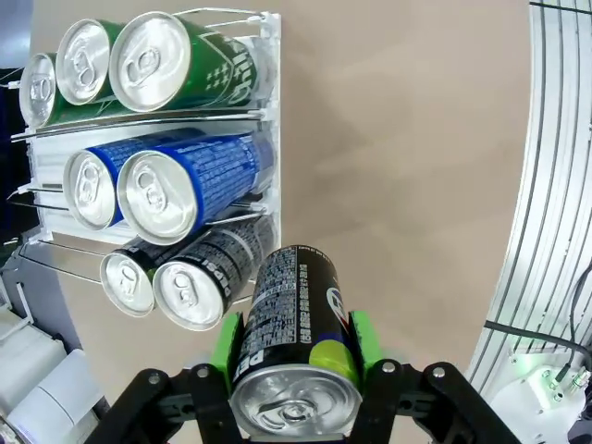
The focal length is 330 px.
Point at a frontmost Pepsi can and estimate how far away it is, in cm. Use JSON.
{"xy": [176, 185], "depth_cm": 16.1}
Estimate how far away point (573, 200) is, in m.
0.347
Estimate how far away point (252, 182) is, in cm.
24.4
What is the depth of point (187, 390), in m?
0.097
